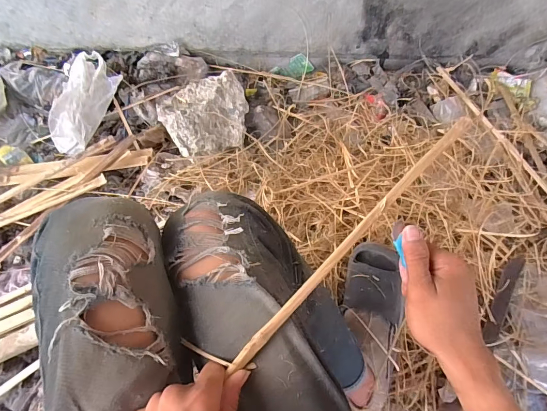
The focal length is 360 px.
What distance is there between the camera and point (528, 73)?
1.076 metres

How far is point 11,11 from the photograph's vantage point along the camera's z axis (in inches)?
35.35

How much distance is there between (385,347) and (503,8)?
0.899m

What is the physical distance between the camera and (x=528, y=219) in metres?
0.841

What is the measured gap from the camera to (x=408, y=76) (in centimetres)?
102.6

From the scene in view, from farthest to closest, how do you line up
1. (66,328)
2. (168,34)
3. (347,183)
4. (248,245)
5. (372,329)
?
(168,34) → (347,183) → (372,329) → (248,245) → (66,328)

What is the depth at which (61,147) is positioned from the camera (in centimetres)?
90.2

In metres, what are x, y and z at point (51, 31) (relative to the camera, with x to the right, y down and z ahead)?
(-0.581, -0.455, 0.947)

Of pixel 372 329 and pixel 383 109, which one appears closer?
pixel 372 329

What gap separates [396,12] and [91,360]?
996 millimetres

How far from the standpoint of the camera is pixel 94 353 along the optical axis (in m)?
0.301

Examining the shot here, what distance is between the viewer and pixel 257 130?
3.058 ft

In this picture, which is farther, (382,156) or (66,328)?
(382,156)

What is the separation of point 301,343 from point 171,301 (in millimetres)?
137

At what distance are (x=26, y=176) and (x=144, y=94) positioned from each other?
0.344 meters

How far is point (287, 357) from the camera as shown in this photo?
341mm

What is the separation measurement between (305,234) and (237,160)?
0.245m

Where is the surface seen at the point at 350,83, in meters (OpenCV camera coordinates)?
(0.220, -0.348, 1.024)

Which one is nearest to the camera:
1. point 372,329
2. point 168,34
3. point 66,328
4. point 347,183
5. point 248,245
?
point 66,328

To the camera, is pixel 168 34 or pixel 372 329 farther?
pixel 168 34

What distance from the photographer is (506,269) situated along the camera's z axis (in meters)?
0.787

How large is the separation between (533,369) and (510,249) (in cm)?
25.2

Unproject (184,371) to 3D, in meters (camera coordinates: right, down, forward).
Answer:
(-0.093, 0.174, 0.372)
